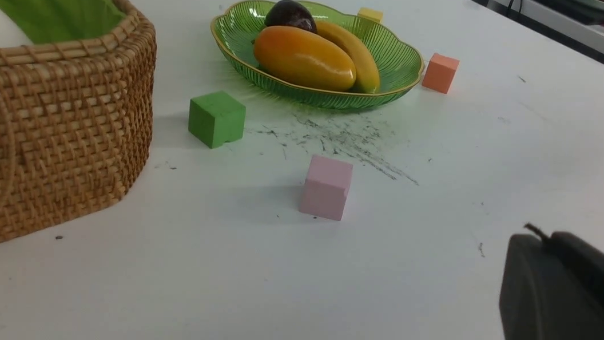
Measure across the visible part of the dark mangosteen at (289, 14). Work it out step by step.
Physical span ≈ 5.4 cm
Endpoints: (268, 11), (313, 18)
Span in pixels = √((313 − 268)² + (18 − 11)²) = 46 px
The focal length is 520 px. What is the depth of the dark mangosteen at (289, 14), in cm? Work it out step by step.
Depth = focal length × physical span / span in pixels = 520 × 5.4 / 46 = 61.0 cm
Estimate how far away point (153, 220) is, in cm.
37.2
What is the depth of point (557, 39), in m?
1.233
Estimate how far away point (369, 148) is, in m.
0.537
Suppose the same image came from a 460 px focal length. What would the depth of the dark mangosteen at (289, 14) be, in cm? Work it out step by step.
Depth = focal length × physical span / span in pixels = 460 × 5.4 / 46 = 54.0 cm
